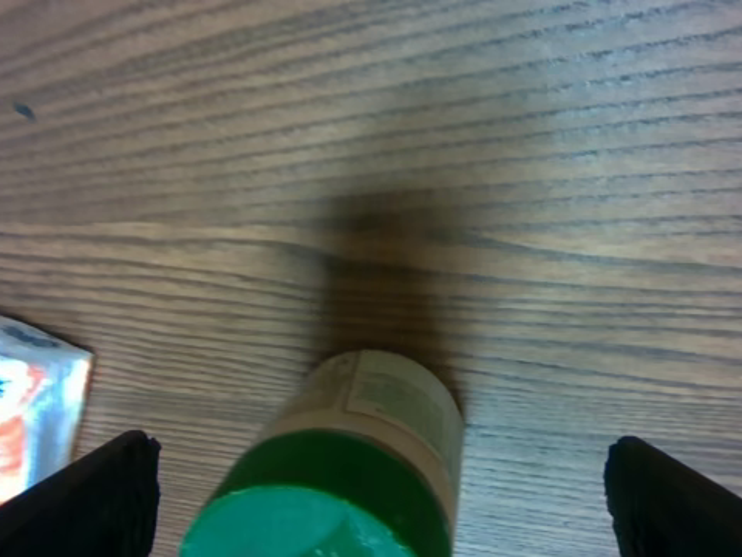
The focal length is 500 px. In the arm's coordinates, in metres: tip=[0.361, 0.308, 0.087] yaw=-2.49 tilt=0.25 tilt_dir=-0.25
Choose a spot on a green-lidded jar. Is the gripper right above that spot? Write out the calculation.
Green-lidded jar: at (339, 489)
Going straight down, the gripper lands at: (436, 314)
Offset right in the image ≈ -0.014 m
Offset up in the image ≈ -0.016 m
Image right, in the arm's axes = (cos(yaw), sin(yaw)) = (cos(-2.49), sin(-2.49)) = (-0.795, -0.606)
Image up, in the arm's axes = (-sin(yaw), cos(yaw)) = (0.606, -0.795)
Move = offset right * image right + offset up * image up = -0.014 * (-0.795, -0.606) + (-0.016) * (0.606, -0.795) = (0.001, 0.021) m
Target = tip + move = (0.361, 0.308) + (0.001, 0.021) = (0.362, 0.329) m
Length of the move = sqrt(0.001^2 + 0.021^2) = 0.021 m
Lined up (within 0.02 m)? 0.021 >= 0.02, so no
